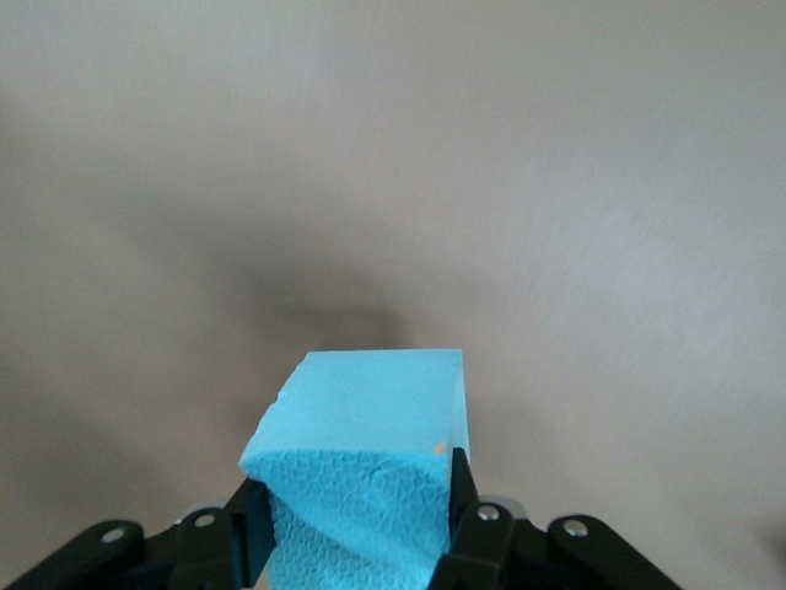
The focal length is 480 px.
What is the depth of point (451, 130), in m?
0.23
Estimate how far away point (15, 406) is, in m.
0.28
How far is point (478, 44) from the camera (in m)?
0.22
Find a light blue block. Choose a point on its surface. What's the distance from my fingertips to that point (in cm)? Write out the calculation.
Where the fingertips would meet: at (364, 470), depth ~ 16.4 cm
Light blue block: at (350, 451), depth ~ 11.6 cm
Forward = object depth - fingertip depth = 11.6 - 16.4 = -4.8 cm
Right of the fingertips ~ 0.0 cm
Down from the fingertips ~ -2.2 cm
Total distance = sqrt(forward**2 + right**2 + down**2) = sqrt((-4.8)**2 + 0.0**2 + (-2.2)**2) = 5.3 cm
